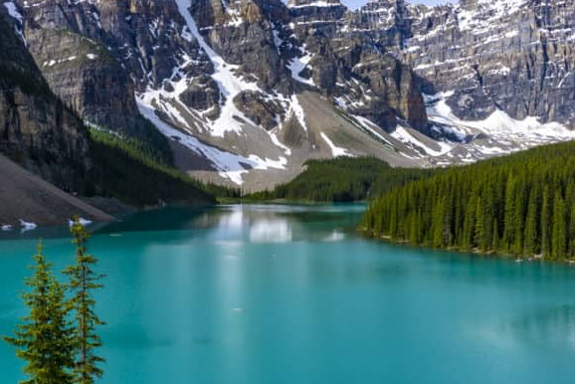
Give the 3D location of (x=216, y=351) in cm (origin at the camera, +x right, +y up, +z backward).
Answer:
(-371, -843, -3415)

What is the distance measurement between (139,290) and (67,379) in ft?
122

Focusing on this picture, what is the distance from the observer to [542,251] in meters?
74.6

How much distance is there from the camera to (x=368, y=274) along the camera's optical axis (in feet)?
204

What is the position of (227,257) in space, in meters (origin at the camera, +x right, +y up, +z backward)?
(-6.86, -7.57, -75.23)

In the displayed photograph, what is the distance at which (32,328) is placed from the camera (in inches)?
636

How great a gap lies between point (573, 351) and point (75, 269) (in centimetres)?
2718

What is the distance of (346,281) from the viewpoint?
5789 cm

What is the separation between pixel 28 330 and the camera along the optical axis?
1637 cm

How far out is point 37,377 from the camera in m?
16.2

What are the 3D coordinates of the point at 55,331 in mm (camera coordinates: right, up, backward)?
(-5727, -3476, -16358)

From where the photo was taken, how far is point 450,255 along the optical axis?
78.3 metres

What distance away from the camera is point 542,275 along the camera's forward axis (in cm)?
6189

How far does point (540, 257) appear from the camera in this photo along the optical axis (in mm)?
73853
